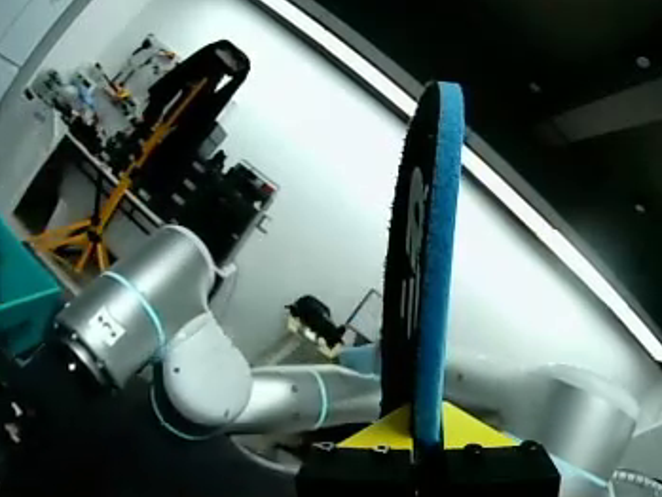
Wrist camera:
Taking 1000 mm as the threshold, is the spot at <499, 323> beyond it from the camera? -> yes
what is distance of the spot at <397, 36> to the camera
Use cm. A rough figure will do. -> about 278 cm
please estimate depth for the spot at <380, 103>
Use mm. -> about 3153 mm
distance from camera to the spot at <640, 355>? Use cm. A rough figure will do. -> about 341 cm
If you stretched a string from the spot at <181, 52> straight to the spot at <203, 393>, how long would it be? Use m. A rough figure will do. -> about 3.40 m
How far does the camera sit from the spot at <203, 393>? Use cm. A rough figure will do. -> about 33 cm
